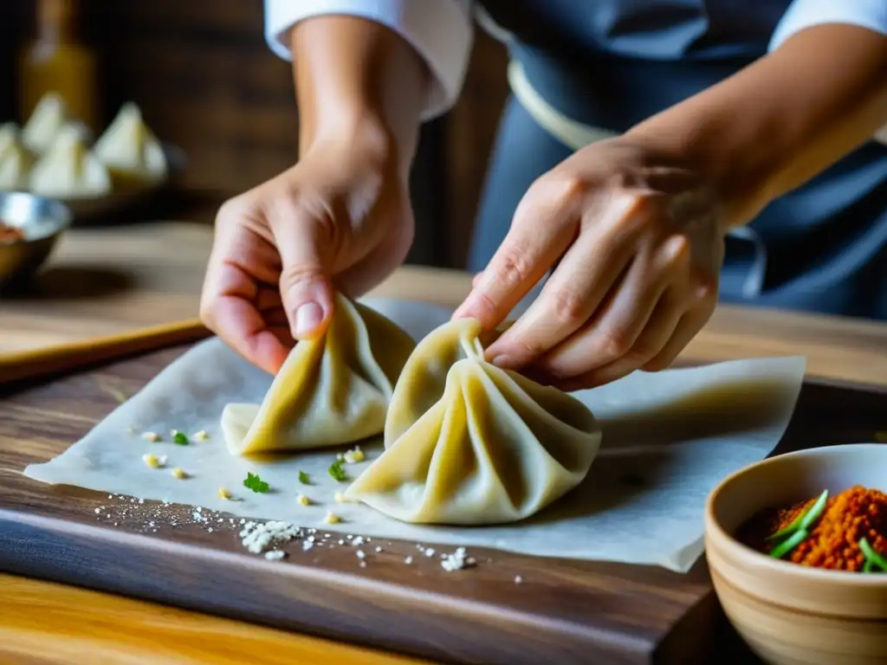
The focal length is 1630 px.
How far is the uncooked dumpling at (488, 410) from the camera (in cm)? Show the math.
Opposite edges: (474, 319), (383, 513)
Actual size ~ 7.7 cm
Apparent size = sqrt((474 - 383)**2 + (513 - 319)**2) = 214 px
Depth = focal length * actual size / apparent size = 1630 * 7.7 / 214 = 58.6 cm
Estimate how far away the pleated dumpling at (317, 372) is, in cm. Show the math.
Opposite edges: (378, 312), (236, 454)
Actual size ~ 7.8 cm
Apparent size = sqrt((378 - 236)**2 + (454 - 312)**2) = 201 px
Depth = focal length * actual size / apparent size = 1630 * 7.8 / 201 = 63.3 cm
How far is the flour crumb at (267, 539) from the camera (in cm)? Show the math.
Opposite edges: (239, 536), (301, 532)
Actual size ~ 2.1 cm
Apparent size = sqrt((301 - 239)**2 + (536 - 532)**2) = 62 px
Depth = focal length * actual size / apparent size = 1630 * 2.1 / 62 = 55.2 cm
